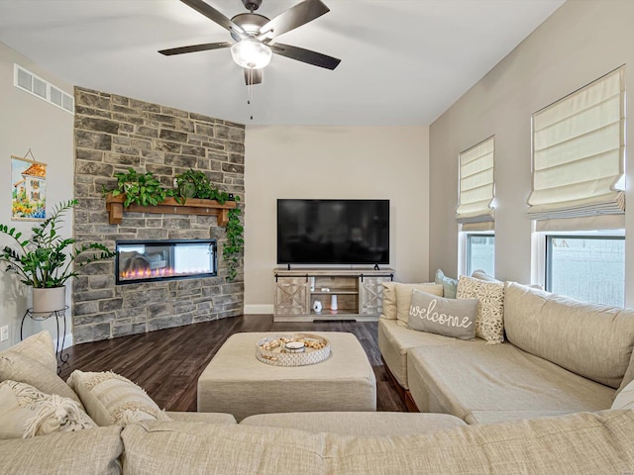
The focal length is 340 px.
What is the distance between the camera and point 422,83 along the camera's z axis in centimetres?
354

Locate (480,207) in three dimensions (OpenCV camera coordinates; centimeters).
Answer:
(163, -30, 342)

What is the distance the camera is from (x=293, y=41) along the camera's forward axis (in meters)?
2.78

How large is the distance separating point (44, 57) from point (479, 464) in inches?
166

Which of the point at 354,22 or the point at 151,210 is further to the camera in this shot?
the point at 151,210

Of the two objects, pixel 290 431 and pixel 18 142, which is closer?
pixel 290 431

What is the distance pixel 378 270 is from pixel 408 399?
2.51 meters

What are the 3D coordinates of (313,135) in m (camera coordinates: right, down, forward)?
(-0.05, -1.48, 4.95)

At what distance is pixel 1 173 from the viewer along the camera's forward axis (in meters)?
2.88

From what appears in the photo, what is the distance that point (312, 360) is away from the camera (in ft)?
6.40

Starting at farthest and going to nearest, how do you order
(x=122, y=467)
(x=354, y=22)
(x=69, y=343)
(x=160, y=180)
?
(x=160, y=180) > (x=69, y=343) > (x=354, y=22) > (x=122, y=467)

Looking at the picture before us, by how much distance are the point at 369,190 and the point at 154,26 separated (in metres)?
3.27

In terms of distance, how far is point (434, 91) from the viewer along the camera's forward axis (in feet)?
12.2

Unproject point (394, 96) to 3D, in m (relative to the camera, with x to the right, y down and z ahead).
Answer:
(0.88, -1.59, 3.88)

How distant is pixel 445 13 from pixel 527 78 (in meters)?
0.85

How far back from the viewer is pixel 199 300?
4.52m

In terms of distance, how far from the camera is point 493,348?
87.2 inches

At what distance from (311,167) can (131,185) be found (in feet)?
7.69

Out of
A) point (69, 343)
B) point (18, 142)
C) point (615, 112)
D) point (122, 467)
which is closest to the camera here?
point (122, 467)

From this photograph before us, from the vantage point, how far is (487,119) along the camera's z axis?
130 inches

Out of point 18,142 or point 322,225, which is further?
point 322,225

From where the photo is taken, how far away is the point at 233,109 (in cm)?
431

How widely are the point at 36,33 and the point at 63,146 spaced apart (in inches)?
45.6
